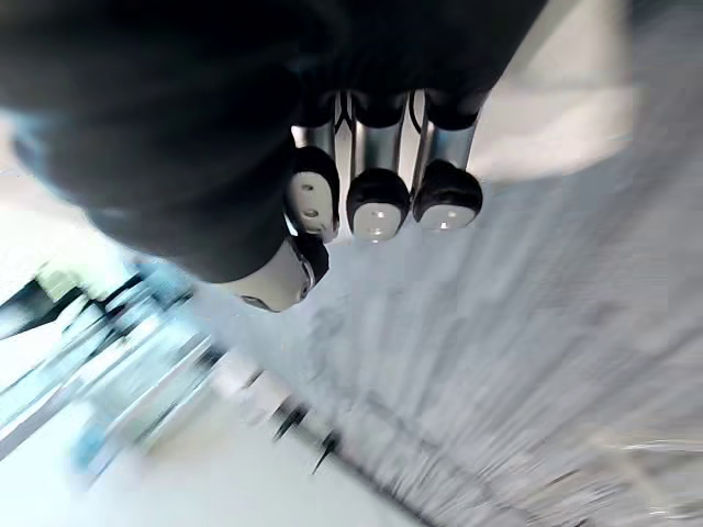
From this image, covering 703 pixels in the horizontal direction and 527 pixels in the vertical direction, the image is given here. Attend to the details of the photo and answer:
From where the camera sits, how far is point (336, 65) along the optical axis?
0.07 meters

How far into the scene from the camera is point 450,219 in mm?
100

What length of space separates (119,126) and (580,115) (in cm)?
28.6

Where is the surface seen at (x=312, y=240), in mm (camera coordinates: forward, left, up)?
(107, 10, 11)

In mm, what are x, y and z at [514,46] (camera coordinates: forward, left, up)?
(70, -36, 49)

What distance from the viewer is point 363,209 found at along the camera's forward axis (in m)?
0.10

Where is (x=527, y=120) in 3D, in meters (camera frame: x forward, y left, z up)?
(0.245, -0.137, 0.116)

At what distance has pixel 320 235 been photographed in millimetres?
107

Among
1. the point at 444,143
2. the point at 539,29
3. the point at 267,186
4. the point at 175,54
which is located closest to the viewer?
the point at 175,54

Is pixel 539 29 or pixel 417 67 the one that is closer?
pixel 417 67

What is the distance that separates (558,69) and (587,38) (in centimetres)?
2.4

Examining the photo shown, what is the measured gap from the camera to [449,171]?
0.313ft

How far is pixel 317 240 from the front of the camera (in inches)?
4.30

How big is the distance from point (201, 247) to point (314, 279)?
0.05 meters

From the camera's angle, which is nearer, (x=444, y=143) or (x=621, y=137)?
(x=444, y=143)

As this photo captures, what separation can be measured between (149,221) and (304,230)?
50 millimetres

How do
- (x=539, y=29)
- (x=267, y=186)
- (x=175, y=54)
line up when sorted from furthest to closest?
(x=539, y=29)
(x=267, y=186)
(x=175, y=54)

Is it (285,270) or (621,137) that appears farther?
(621,137)

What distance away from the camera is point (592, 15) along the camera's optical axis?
0.561 feet

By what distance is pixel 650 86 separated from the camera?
0.26 m

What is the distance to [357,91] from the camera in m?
0.08

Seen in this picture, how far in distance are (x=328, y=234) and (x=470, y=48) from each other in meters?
0.06

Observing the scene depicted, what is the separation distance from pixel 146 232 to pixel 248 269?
25 millimetres
